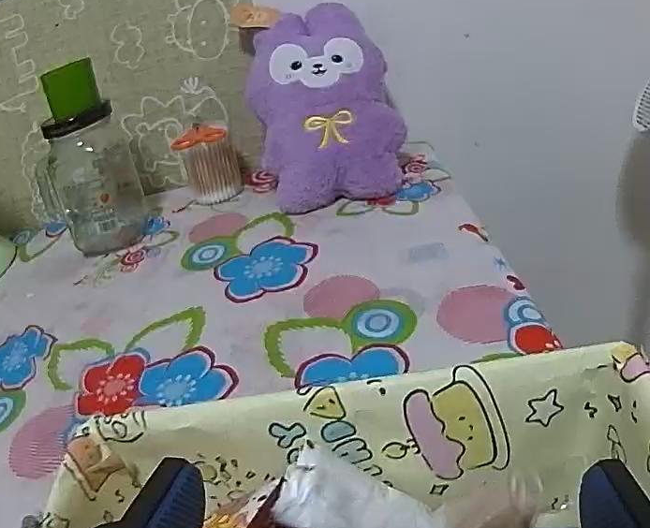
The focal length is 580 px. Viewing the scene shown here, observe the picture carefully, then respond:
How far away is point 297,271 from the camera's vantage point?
45.0 centimetres

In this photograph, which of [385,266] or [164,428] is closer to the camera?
[164,428]

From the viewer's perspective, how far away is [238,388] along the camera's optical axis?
0.342 meters

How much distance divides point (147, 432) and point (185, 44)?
0.524 m

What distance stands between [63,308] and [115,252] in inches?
3.61

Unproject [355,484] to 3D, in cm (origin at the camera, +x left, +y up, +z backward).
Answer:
(-0.8, -6.3, -15.6)

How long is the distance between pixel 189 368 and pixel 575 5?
1.934 ft

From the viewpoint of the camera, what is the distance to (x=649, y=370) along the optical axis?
0.159m

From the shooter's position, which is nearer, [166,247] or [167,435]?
[167,435]

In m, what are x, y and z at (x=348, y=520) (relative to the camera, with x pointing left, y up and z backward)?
(-0.006, -0.071, -0.150)

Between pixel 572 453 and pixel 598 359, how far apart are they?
4.0 centimetres

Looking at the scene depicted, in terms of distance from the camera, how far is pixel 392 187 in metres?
0.534

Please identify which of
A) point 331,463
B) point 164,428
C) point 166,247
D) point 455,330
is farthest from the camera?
point 166,247

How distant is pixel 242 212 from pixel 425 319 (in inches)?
10.41

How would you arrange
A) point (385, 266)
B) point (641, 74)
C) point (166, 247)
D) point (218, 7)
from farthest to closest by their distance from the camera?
point (641, 74)
point (218, 7)
point (166, 247)
point (385, 266)

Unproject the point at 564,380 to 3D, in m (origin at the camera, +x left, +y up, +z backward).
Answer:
(-0.077, -0.037, -0.173)

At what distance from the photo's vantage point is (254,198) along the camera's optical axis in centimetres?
59.0

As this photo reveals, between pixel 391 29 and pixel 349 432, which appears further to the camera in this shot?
pixel 391 29

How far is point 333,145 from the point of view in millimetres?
518

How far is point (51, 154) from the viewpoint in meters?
0.507

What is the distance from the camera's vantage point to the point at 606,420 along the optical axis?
6.92 inches

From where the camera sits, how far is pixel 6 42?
1.865 ft

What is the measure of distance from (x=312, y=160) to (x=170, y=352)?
8.81 inches
